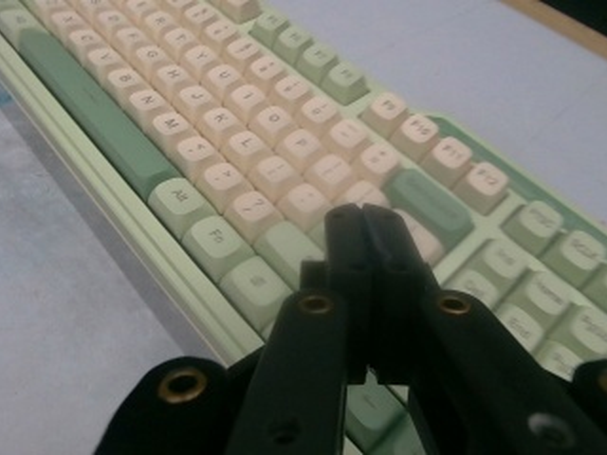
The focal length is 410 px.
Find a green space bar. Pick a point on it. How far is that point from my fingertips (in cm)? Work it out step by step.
Where the fingertips would meet: at (357, 259), depth ≈ 11.2 cm
Green space bar: at (143, 165), depth ≈ 16.2 cm
Forward = object depth - fingertip depth = 16.2 - 11.2 = 5.0 cm
Right of the fingertips ≈ -8.1 cm
Down from the fingertips ≈ -3.3 cm
Distance = √(forward² + right² + down²) = √(5.0² + (-8.1)² + (-3.3)²) = 10.1 cm
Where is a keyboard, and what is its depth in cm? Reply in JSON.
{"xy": [220, 129], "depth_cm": 17.8}
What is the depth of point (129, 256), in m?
0.17
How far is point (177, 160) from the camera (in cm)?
16.9
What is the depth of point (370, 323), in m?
0.08
